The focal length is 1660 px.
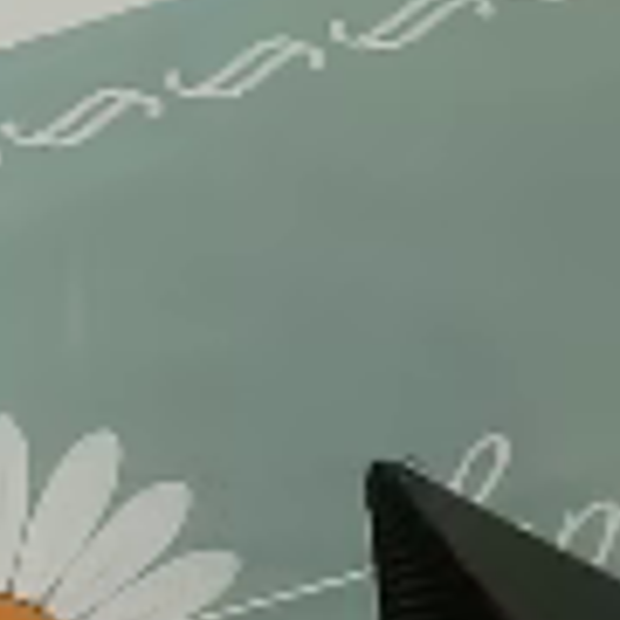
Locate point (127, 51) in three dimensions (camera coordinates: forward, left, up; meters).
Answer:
(0.335, 0.037, 0.053)

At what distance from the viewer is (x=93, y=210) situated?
1.121 ft

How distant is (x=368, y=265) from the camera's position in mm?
353

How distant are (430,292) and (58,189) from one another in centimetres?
8.1

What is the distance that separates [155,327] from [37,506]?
0.047 m

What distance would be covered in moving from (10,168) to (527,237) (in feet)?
0.358

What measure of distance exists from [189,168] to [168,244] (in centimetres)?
1.7

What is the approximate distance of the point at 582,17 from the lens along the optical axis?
0.346m

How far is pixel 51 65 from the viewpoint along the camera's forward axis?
1.093ft

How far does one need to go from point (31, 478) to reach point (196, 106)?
0.287 ft

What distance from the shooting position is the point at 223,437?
358 mm

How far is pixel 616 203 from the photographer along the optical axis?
1.172 feet

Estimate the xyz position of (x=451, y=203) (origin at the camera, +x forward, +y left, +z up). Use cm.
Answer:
(35.2, -2.9, 2.2)

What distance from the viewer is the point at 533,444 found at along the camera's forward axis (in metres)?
0.368

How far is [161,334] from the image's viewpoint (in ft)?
1.150

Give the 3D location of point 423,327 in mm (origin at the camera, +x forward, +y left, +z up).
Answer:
(358, -24, -4)

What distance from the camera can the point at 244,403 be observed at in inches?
14.03

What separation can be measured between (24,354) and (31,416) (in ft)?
0.045
